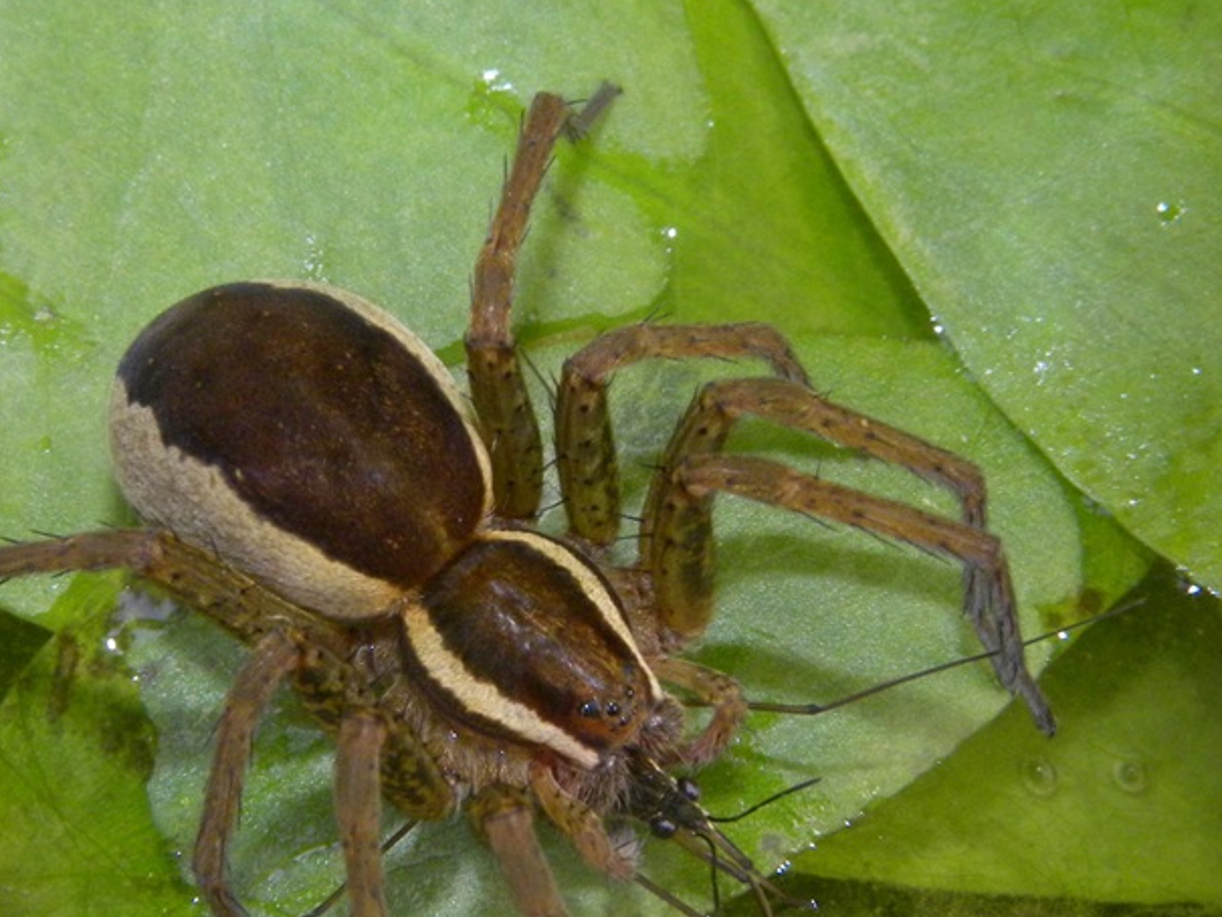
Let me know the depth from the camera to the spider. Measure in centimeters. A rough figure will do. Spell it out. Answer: eight centimetres
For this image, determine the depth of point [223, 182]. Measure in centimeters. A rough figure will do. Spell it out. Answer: eight centimetres
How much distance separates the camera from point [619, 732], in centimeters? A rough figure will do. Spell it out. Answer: eight centimetres
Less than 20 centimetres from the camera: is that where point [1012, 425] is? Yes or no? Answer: yes
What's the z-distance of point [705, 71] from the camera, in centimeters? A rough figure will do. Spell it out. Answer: eight centimetres
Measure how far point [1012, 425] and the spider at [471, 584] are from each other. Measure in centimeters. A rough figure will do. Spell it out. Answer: two centimetres
